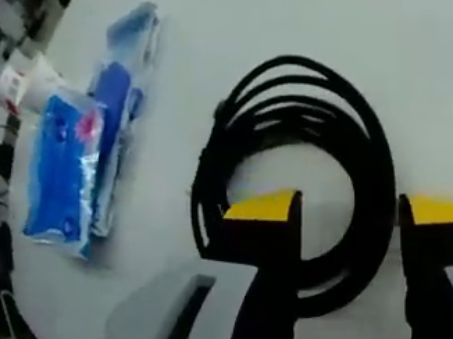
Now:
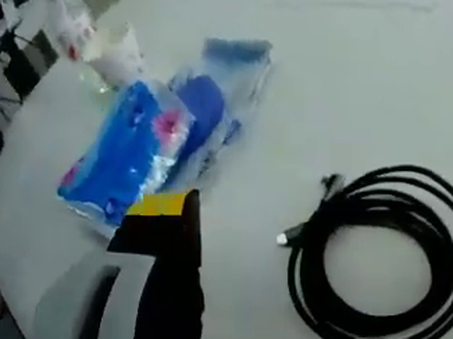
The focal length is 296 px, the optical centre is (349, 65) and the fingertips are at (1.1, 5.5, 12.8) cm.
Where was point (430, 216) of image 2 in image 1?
[326, 113]
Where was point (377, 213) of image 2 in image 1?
[268, 131]
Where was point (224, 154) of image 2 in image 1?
[137, 129]
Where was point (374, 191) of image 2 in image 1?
[257, 105]
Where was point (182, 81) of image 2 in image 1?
[97, 79]
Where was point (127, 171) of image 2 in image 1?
[69, 187]
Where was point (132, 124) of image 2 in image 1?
[61, 139]
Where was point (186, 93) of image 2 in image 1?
[100, 89]
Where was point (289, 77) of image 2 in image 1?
[183, 28]
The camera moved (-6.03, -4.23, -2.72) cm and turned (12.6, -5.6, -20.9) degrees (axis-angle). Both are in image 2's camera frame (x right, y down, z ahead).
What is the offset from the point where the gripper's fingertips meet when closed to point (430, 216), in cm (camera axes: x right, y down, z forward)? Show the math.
Same point in image 1: (326, 113)
Lens distortion: too large to triangulate
Depth by eye ≈ 16.1 cm
Right of the camera ≈ 5.0 cm
Down from the camera ≈ 9.4 cm
Offset = (right, down, depth) − fingertips = (5.0, 9.4, 16.1) − (1.1, 5.5, 12.8) = (3.9, 3.9, 3.3) cm
Between the fingers? no
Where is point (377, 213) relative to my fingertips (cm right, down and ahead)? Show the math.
Same point in image 1: (268, 131)
Lens distortion: noticeable, but triangulation still works here
With the camera's turn undone = (268, 131) rotated by (-12.6, 5.6, 20.9) degrees = (263, 169)
Parallax in x = 263 − 377 = -114 px
Pixels from centre = 263 − 349 = -86 px
Depth = (focal length × move right − pixels from centre × move ahead) / parallax = (296 × (-6.03) − (-86) × (-2.72)) / (-114) = (-1784.88 − 233.92) / (-114) = -2018.8 / (-114) = 17.7 cm
Right of the camera ≈ 1.9 cm
Down from the camera ≈ 9.8 cm
Offset = (right, down, depth) − fingertips = (1.9, 9.8, 17.7) − (1.1, 5.5, 12.8) = (0.8, 4.3, 4.9) cm
Between the fingers? no
